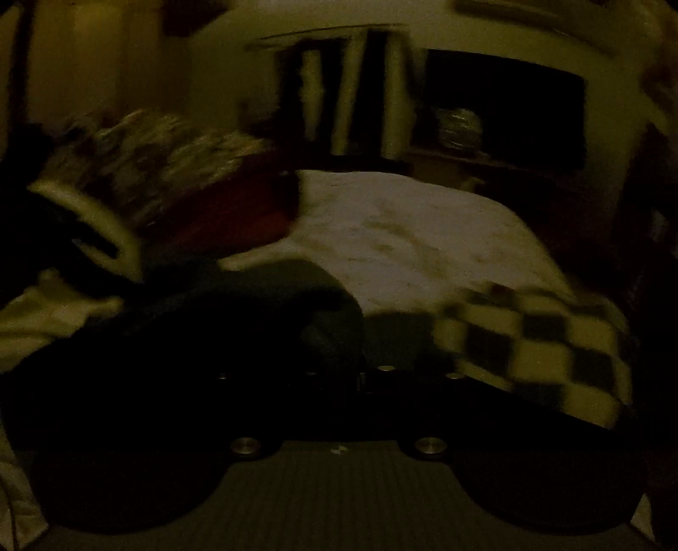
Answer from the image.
Measured from the camera, the closer of pixel [304, 105] and pixel [237, 190] is pixel [237, 190].
The photo places pixel [430, 165] at a depth of 66 inches.
The 3D distance between pixel [214, 149] and pixel [461, 234] comes to 24 inches.
The straight-line distance between pixel [536, 264] and pixel [430, 165] is 53 inches.
Depth comparison of pixel [461, 234] and pixel [484, 47]: the farther is pixel [484, 47].
